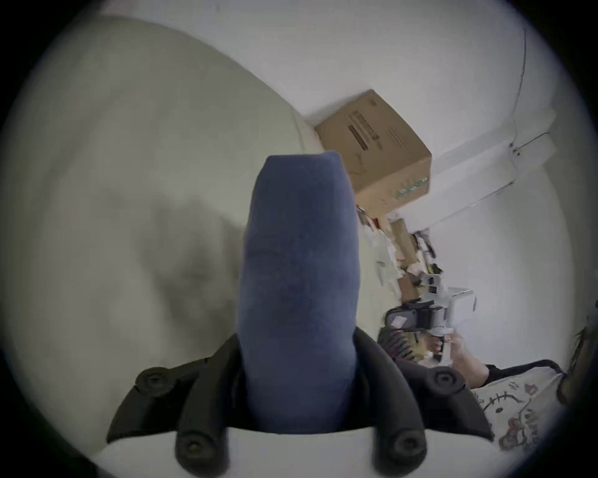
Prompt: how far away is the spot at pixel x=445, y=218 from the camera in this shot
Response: 261.1cm, roughly.

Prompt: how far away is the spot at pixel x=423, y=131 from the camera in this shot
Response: 115.6cm, roughly.

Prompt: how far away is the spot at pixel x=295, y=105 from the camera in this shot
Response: 85.6cm, roughly.

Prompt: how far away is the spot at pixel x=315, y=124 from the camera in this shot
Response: 103.6cm, roughly.

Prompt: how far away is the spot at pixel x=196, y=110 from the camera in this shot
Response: 22.5cm, roughly.

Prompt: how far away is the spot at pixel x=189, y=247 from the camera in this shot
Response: 15.8cm, roughly.

